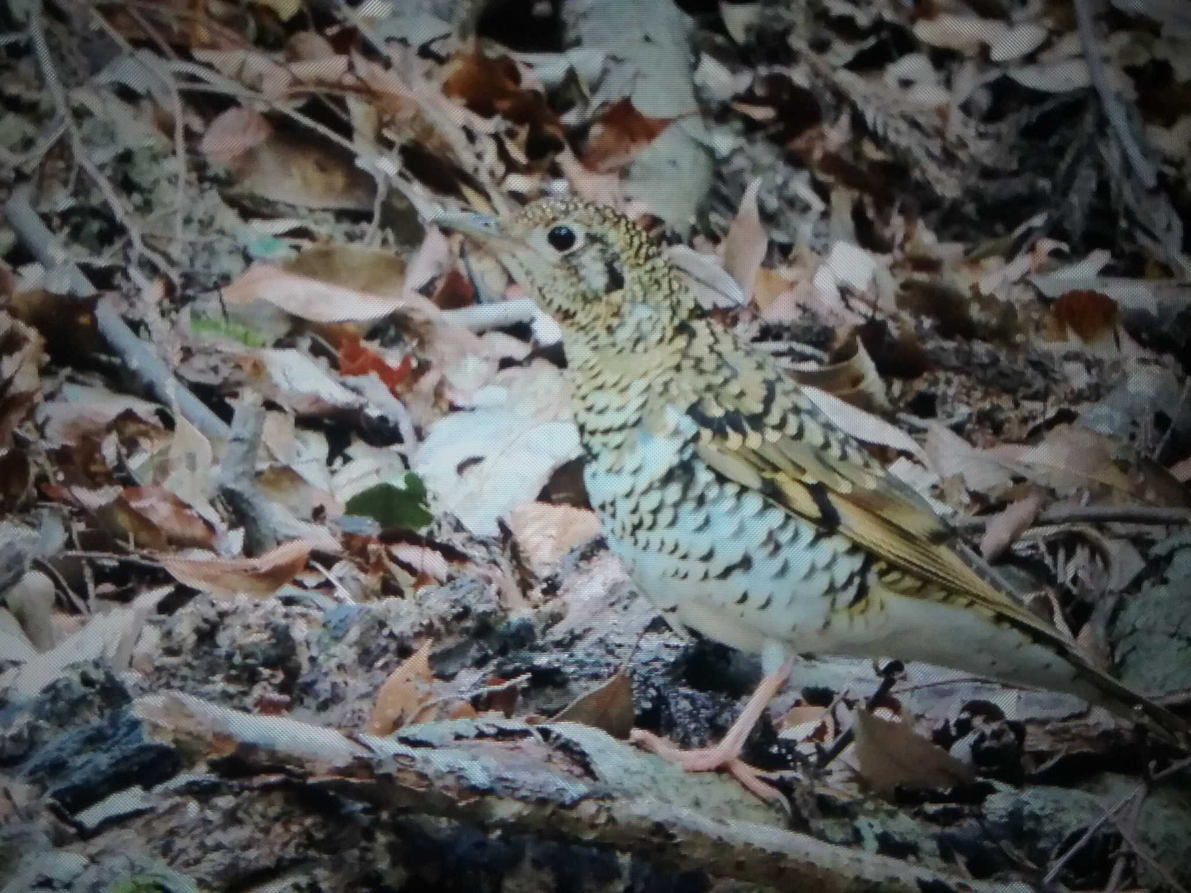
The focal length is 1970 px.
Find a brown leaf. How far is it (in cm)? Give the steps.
Location: (324, 295)
Opposite edges: (229, 286), (441, 314)
Size in pixels = √((441 − 229)² + (314 − 286)²) = 214 px
True size ≈ 6.9 cm
Distance from the camera = focal length × true size ÷ size in pixels = 1970 × 6.9 ÷ 214 = 63.5 cm
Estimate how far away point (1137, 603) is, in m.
0.601
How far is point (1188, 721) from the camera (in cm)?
57.0
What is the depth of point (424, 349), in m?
0.658
